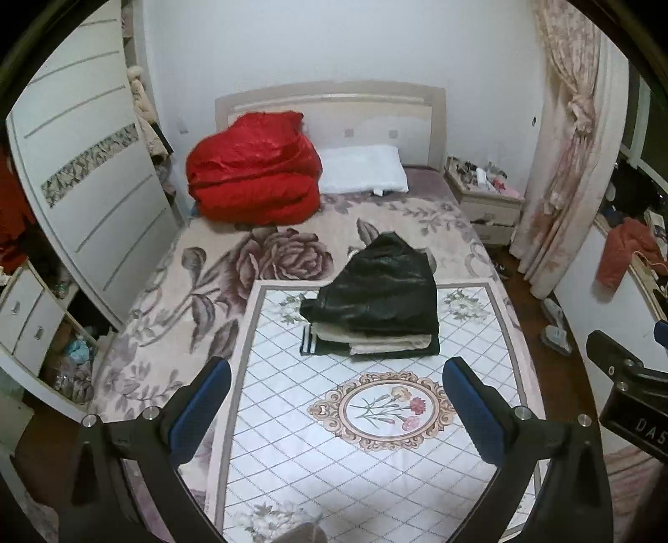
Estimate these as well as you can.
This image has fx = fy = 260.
### I want to know how far point (437, 265) is from the camera. [m] Leave out the unit.
0.942

### I need to know: is point (307, 146) over 2 metres from the camera? (yes/no)
No.

### Give me the direct distance from point (526, 353) to point (438, 421). [m] Leave out the unit.
0.404

### Guess how far point (350, 410) is from the lens. [m] Leave out the unit.
0.589

